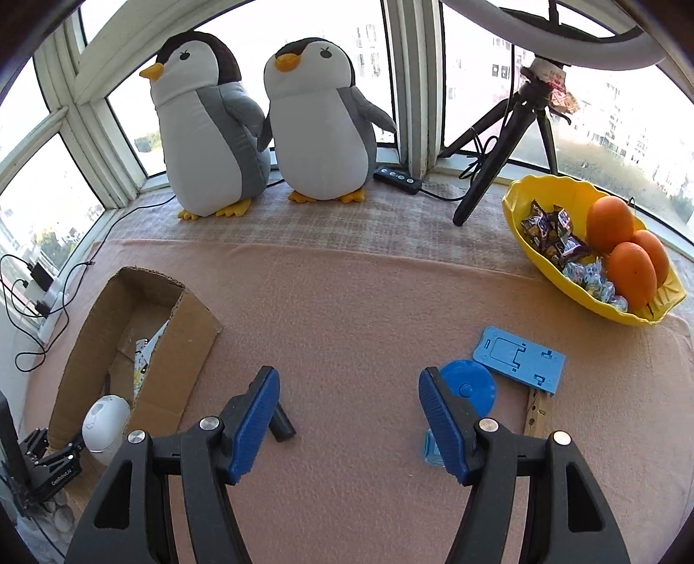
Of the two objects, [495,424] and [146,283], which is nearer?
[495,424]

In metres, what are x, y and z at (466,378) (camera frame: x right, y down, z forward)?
(0.086, 0.056, 0.177)

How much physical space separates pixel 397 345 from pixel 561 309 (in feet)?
0.569

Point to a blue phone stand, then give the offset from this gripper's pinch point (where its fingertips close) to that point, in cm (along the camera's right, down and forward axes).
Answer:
[518, 360], offset (13.3, 1.0, 4.8)

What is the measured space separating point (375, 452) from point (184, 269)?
313mm

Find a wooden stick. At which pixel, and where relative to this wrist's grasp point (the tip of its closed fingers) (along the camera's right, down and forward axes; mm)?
(536, 412), offset (140, 46, 23)

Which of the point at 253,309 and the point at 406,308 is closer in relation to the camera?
the point at 406,308

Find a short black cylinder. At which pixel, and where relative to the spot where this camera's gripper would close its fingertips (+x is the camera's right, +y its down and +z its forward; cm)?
[282, 427], offset (-4.9, 5.5, 4.6)

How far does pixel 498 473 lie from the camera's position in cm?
5.1

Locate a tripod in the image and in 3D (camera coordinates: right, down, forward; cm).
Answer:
(499,152), at (15.4, -15.3, 21.1)

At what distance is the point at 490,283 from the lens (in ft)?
0.763

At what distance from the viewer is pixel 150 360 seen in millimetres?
159

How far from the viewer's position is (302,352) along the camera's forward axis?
0.728 feet

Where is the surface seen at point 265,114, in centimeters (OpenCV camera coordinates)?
(-10.7, -24.2, 27.2)

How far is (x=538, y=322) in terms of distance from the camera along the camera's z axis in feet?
0.665

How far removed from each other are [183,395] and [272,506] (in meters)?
0.123

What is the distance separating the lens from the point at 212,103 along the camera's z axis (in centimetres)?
23.4

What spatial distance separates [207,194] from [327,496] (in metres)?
0.391

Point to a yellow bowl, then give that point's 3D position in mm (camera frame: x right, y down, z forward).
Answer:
[577,291], at (189, -9, 161)

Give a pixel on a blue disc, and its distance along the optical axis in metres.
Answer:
[466,388], 0.173 metres

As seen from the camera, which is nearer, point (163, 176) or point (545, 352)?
point (545, 352)

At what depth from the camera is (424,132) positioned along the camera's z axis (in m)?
0.282

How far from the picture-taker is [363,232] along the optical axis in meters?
0.294
